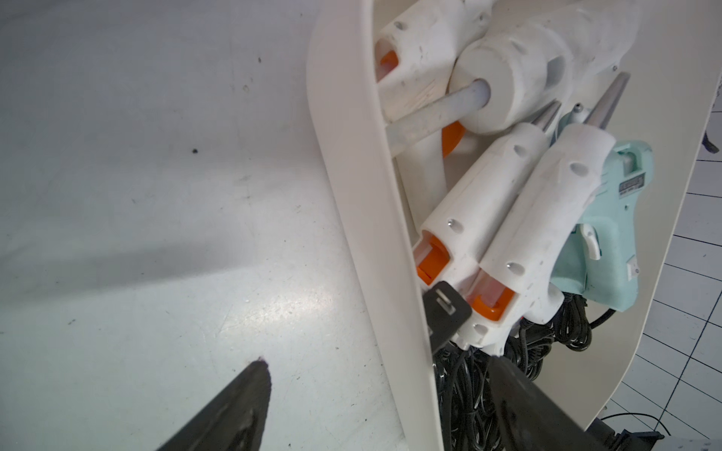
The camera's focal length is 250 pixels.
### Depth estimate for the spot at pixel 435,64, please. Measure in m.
Close to 0.113 meters.

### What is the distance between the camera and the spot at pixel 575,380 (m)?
Somewhere near 0.270 meters.

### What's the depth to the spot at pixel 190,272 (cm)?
Roughly 11.3 centimeters.

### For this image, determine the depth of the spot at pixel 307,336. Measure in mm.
Approximately 153 millimeters.

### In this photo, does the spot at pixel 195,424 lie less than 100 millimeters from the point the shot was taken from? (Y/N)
Y.

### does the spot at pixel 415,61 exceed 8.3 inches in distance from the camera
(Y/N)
N.

